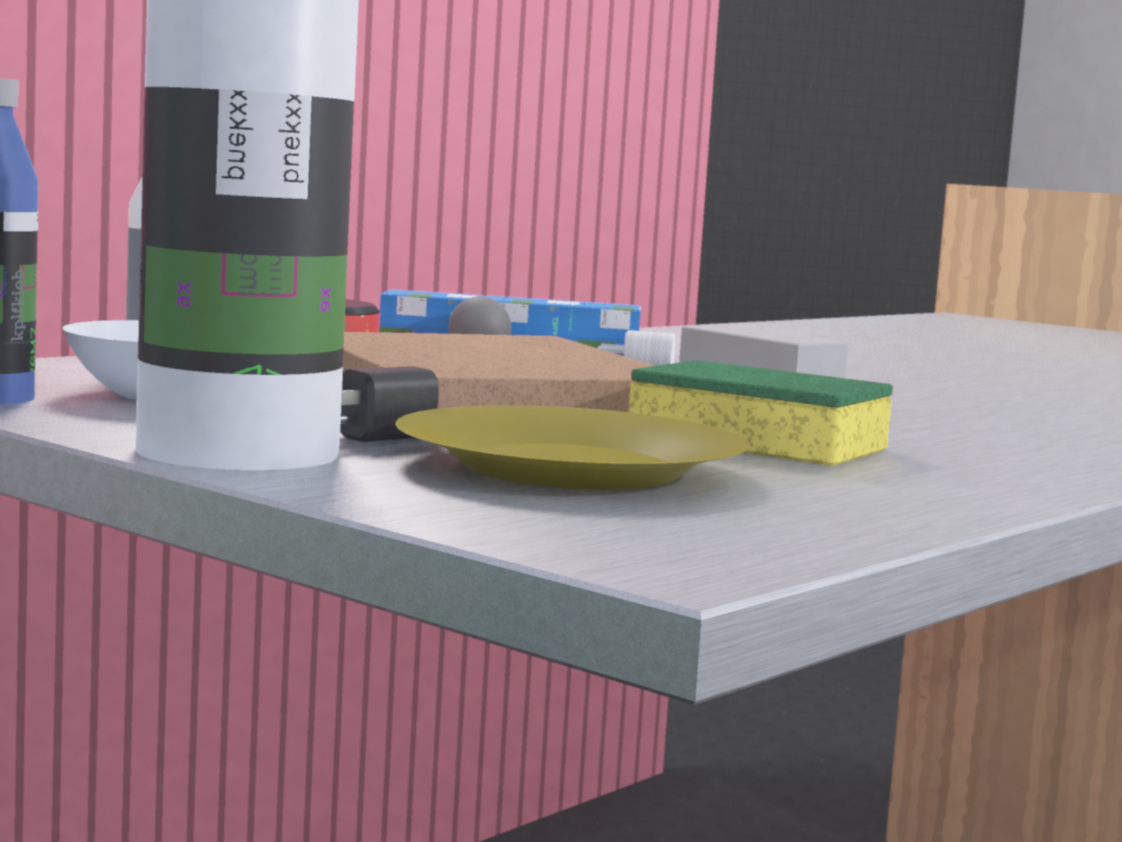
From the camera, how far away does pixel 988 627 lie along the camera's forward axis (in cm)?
189.2

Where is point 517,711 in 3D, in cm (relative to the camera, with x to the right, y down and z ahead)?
(-5.0, 33.4, 198.5)

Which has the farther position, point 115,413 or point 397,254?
point 397,254

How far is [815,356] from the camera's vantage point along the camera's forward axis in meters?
1.02

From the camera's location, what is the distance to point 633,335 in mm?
1157

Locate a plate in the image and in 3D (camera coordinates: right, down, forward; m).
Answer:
(571,443), at (0.005, 0.011, 0.811)

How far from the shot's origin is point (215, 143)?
0.70m

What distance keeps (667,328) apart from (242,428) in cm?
81.2

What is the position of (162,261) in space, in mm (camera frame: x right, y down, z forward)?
(-165, -66, 713)

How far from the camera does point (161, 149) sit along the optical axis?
70.9 centimetres

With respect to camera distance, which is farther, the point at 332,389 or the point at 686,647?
the point at 332,389

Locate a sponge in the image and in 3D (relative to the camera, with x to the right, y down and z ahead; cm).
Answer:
[770, 408], at (10.1, -0.6, 83.1)

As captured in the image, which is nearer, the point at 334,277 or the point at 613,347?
the point at 334,277

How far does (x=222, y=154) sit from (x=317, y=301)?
0.07 metres

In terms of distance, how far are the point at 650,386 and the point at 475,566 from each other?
0.958 ft

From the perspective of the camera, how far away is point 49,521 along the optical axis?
1.47m

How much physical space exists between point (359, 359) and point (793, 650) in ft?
1.48

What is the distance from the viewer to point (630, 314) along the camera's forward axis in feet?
3.90

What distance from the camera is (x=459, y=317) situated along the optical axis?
3.783 feet
